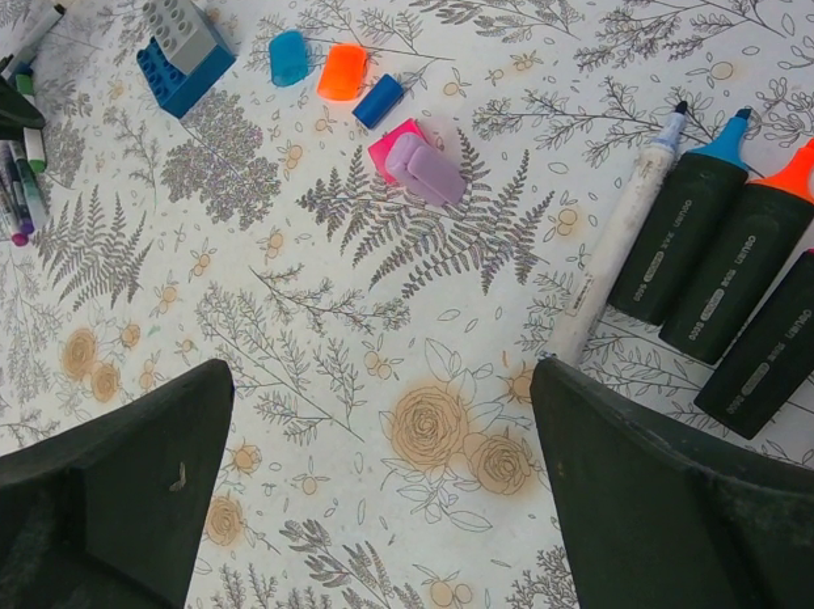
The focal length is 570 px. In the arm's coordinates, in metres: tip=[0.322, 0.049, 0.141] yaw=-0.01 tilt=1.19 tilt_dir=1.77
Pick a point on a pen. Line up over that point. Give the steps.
Pen: at (573, 326)
Where the gripper would land: (517, 407)
Error right in the image ≈ 0.031 m
Error up in the image ≈ 0.033 m
Image right, in the arm's axes = (cos(yaw), sin(yaw)) = (cos(-0.01), sin(-0.01)) = (1.000, -0.010)
Image up, in the arm's axes = (-sin(yaw), cos(yaw)) = (0.010, 1.000)
Move = error right × image right + error up × image up = 0.031 × (1.000, -0.010) + 0.033 × (0.010, 1.000) = (0.031, 0.033) m
New position = tip + move = (0.322, 0.049) + (0.031, 0.033) = (0.353, 0.082) m
Length of the move = √(0.031² + 0.033²) = 0.045 m
Already lined up (within 0.02 m)? 0.045 ≥ 0.02, so no
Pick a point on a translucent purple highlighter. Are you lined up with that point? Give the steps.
Translucent purple highlighter: at (418, 166)
Where the gripper would land: (517, 407)
Error right in the image ≈ -0.032 m
Error up in the image ≈ 0.117 m
Image right, in the arm's axes = (cos(yaw), sin(yaw)) = (cos(-0.01), sin(-0.01)) = (1.000, -0.010)
Image up, in the arm's axes = (-sin(yaw), cos(yaw)) = (0.010, 1.000)
Move = error right × image right + error up × image up = -0.032 × (1.000, -0.010) + 0.117 × (0.010, 1.000) = (-0.031, 0.117) m
New position = tip + move = (0.322, 0.049) + (-0.031, 0.117) = (0.291, 0.166) m
Length of the move = √((-0.031)² + 0.117²) = 0.121 m
Lined up (within 0.02 m)? 0.121 ≥ 0.02, so no
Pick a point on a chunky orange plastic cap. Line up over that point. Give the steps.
Chunky orange plastic cap: at (345, 64)
Where the gripper would land: (517, 407)
Error right in the image ≈ -0.089 m
Error up in the image ≈ 0.212 m
Image right, in the arm's axes = (cos(yaw), sin(yaw)) = (cos(-0.01), sin(-0.01)) = (1.000, -0.010)
Image up, in the arm's axes = (-sin(yaw), cos(yaw)) = (0.010, 1.000)
Move = error right × image right + error up × image up = -0.089 × (1.000, -0.010) + 0.212 × (0.010, 1.000) = (-0.087, 0.213) m
New position = tip + move = (0.322, 0.049) + (-0.087, 0.213) = (0.235, 0.262) m
Length of the move = √((-0.087)² + 0.213²) = 0.230 m
Already lined up (within 0.02 m)? 0.230 ≥ 0.02, so no
